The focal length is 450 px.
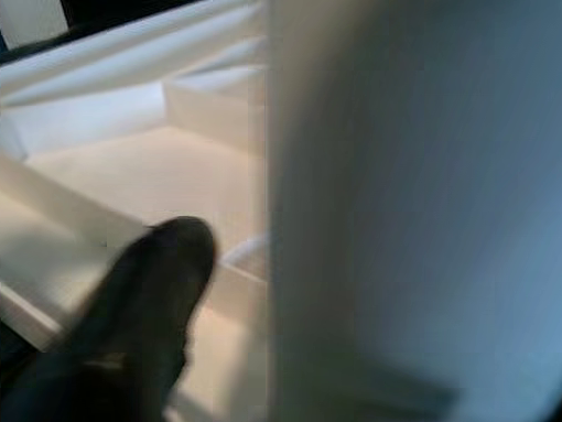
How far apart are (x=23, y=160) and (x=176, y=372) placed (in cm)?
24.6

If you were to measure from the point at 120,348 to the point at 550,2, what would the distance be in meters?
0.068

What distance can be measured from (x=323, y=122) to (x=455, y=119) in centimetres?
1.7

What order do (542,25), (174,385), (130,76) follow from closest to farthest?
(542,25), (174,385), (130,76)

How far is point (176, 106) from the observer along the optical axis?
307mm

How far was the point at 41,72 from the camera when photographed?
1.126 ft

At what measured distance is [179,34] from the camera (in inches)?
17.32

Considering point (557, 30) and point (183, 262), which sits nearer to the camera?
point (557, 30)

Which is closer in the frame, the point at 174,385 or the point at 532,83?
the point at 532,83

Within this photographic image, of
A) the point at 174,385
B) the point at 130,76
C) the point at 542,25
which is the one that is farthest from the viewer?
the point at 130,76

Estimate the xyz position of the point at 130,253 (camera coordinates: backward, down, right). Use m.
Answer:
(-0.079, 0.007, -0.026)

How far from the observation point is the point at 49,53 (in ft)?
1.211

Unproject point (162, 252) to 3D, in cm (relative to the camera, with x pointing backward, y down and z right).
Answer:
(-8.0, 0.7, -2.1)

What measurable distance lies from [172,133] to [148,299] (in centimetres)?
23.8

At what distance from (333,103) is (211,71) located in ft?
1.112

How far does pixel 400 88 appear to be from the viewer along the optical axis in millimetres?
54

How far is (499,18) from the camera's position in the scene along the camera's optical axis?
0.048 m

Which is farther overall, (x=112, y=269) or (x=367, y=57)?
(x=112, y=269)

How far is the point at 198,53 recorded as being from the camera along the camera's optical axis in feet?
1.373

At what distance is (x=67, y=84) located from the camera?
1.089 feet

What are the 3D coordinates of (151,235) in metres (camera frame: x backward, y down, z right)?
(-0.084, 0.004, -0.024)

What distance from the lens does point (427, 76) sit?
0.172 feet
